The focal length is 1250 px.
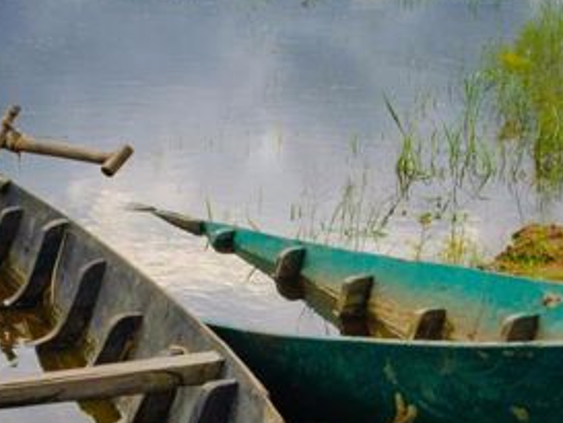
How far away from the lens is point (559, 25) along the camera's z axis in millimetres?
15893

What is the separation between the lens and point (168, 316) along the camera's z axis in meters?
6.08

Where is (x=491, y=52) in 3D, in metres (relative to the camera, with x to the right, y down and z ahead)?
(2.72, -2.06, 16.16)

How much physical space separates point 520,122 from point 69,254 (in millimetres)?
6481

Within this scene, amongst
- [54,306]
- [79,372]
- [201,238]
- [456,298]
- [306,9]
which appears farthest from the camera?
[306,9]

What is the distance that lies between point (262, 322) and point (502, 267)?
191 cm

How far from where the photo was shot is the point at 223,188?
10.9 m

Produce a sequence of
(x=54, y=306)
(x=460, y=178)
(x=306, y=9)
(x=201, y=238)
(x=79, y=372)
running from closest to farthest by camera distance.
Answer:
(x=79, y=372) < (x=54, y=306) < (x=201, y=238) < (x=460, y=178) < (x=306, y=9)

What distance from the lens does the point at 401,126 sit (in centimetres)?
1273

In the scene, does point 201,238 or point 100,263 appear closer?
point 100,263

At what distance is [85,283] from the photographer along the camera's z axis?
697cm

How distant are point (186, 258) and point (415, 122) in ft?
15.6

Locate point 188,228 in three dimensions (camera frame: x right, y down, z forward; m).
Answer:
(-0.62, 0.11, 8.43)

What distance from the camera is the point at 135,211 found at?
10.1m

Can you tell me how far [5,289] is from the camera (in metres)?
8.31

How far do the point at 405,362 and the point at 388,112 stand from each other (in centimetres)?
867

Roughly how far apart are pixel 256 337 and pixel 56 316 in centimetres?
221

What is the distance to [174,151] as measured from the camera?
1212cm

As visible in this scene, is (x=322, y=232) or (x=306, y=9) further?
(x=306, y=9)

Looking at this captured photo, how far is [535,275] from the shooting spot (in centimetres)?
836

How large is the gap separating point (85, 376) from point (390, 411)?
1321 mm

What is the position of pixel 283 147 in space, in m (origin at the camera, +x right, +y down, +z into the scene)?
(0.02, -0.63, 12.25)
